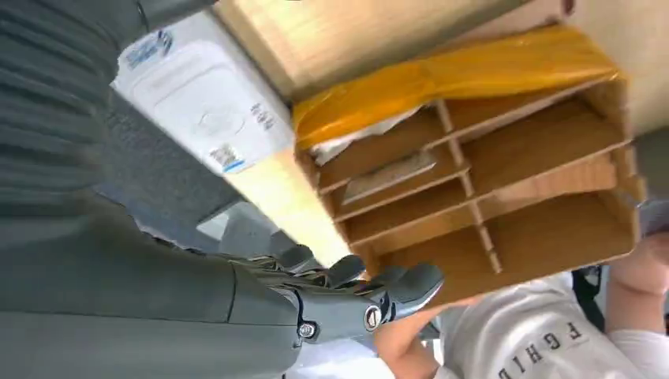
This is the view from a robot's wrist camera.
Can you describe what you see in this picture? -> I see a dark grey robotic hand near a brown divided box with orange-yellow material along one edge, with a white package beside it and a person in a white lettered shirt.
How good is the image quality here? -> The picture is somewhat blurry and soft, but lit well enough to make out the main objects.
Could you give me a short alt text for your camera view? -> Robotic hand reaching beside an open box with compartments.
Tell me the distance from the viewpoint to the point at (625, 239). (Unit: mm) No need to be exact. Tell me briefly. -> The depth is 247 millimeters.
Give me the range from the camera to the point at (387, 174). (Unit: mm) No need to be exact. Tell me briefly. -> Roughly 210 millimeters from the viewpoint.
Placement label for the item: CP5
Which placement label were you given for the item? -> CP5
